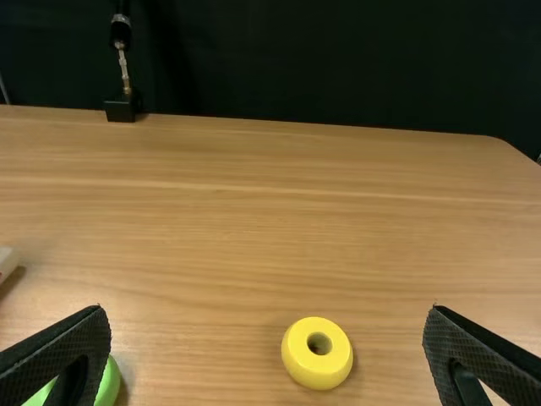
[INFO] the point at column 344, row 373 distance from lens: 8.4 inches
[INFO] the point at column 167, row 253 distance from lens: 12.3 inches
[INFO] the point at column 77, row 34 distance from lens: 25.3 inches
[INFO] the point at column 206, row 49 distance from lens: 25.4 inches
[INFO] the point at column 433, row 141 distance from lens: 22.7 inches
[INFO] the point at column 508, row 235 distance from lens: 14.6 inches
